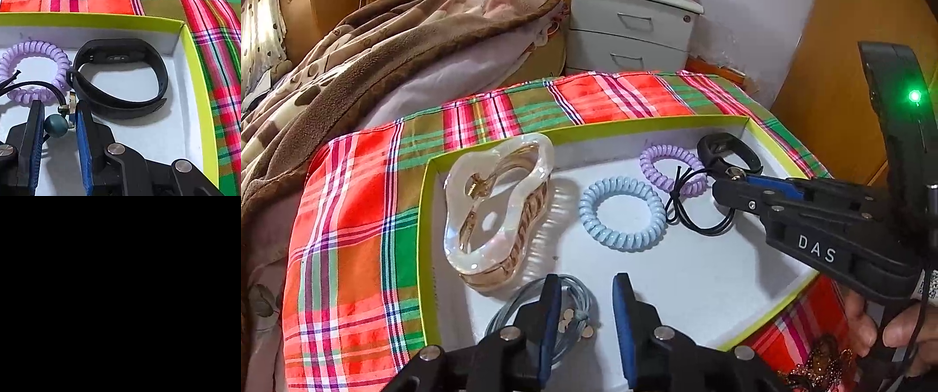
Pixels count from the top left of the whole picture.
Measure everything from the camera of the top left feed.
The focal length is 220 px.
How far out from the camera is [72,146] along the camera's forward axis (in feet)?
0.420

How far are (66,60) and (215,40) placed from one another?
131 millimetres

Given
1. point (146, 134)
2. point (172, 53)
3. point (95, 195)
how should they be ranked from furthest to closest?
point (172, 53), point (146, 134), point (95, 195)

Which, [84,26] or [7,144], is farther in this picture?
[84,26]

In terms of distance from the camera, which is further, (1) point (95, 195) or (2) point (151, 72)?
(2) point (151, 72)

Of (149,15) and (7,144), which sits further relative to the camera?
(149,15)

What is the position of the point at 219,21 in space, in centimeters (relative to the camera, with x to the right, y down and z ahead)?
(10.2, -6.6, 19.2)

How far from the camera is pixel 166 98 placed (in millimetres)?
140

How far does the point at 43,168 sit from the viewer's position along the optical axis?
0.392ft

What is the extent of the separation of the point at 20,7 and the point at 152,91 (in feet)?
0.440

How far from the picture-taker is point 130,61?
15.5 centimetres

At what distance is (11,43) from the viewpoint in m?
0.148

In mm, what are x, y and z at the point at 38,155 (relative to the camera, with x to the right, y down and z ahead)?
(-32, 25, 85)

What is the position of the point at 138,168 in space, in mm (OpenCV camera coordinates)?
(8, 26, 79)

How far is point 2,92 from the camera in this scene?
12.3cm

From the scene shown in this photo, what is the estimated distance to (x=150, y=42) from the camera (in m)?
0.154

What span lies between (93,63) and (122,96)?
31mm

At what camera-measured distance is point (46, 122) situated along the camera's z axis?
122 mm

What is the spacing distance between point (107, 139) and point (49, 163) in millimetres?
48

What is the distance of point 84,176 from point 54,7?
14.6cm

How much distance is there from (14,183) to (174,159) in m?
0.097

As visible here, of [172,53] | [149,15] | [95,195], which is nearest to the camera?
[95,195]

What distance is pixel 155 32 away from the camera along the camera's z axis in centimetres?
14.9
